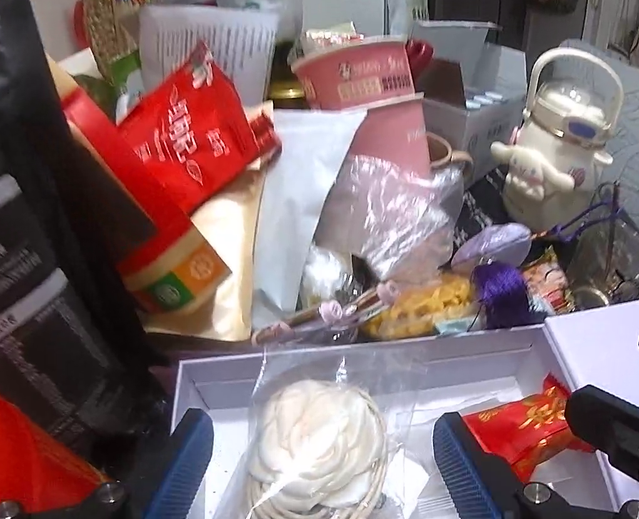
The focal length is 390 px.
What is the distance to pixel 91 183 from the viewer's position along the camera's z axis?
0.462 ft

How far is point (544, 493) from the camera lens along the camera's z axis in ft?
0.207

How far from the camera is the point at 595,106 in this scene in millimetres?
264

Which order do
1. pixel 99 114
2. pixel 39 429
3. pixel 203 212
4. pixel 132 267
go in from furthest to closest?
pixel 203 212, pixel 132 267, pixel 99 114, pixel 39 429

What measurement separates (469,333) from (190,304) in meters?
0.152

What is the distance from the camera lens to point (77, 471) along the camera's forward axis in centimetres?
11.5

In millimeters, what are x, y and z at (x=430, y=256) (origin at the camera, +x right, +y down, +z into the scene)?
(62, -3, 209)

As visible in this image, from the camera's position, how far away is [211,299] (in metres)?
0.209

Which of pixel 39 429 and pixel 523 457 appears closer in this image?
pixel 39 429

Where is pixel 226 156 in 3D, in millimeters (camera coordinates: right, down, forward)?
(-61, -70, 247)

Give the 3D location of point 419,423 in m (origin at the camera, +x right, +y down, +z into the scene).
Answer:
(0.063, 0.100, 0.216)

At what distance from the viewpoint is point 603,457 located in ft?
0.451

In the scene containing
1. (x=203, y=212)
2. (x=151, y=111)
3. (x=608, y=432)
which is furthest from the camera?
(x=151, y=111)

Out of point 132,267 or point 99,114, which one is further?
point 132,267

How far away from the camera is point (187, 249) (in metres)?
0.173

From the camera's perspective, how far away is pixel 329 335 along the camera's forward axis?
0.205 m

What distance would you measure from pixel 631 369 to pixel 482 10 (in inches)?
126.82

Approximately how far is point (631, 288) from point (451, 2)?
3.513m

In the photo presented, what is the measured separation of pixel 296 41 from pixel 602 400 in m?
0.370

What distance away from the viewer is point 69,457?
0.386ft

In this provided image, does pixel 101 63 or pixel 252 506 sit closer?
pixel 252 506

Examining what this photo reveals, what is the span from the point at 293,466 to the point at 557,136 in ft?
1.090

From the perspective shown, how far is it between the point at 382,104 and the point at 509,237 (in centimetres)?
12.0
